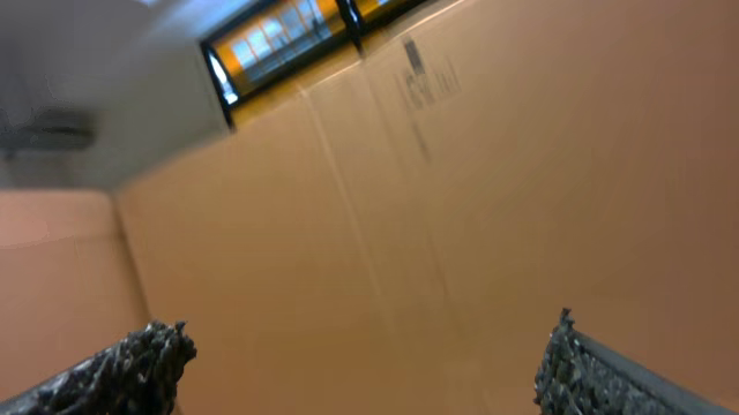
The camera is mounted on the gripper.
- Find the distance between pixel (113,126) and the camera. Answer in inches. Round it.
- around 136 inches
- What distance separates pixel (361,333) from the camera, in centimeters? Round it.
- around 80 centimeters
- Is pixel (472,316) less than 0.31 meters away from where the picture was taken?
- nope
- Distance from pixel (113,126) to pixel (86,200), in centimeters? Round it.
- around 289 centimeters
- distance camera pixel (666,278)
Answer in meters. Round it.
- around 0.59 meters
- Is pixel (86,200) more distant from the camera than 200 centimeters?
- nope
